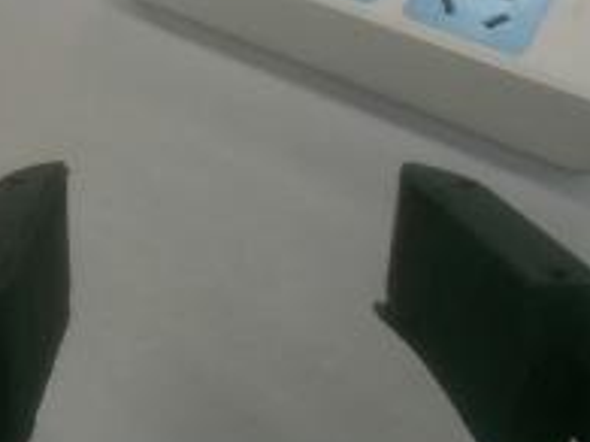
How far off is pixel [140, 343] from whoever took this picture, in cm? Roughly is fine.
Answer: The camera is 16 cm from pixel [140, 343].
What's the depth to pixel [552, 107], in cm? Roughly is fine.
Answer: 19 cm from the camera.
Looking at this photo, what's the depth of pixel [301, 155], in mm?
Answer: I'd say 198 mm.
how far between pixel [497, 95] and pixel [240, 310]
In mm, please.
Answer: Just about 91 mm.
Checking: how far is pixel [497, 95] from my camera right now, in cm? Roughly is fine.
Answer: 19 cm.
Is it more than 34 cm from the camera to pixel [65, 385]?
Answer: No
